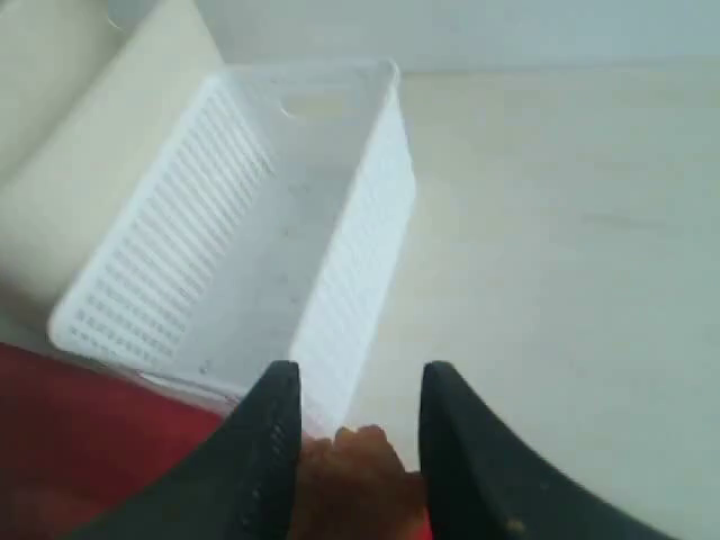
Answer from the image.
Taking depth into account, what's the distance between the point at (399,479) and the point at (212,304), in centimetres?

29.2 cm

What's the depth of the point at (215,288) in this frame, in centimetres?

38.6 cm

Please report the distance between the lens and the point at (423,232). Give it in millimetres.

365 mm

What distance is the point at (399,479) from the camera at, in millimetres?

107 mm

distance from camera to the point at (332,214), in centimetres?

39.2 cm

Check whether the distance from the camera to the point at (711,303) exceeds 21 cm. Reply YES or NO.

YES

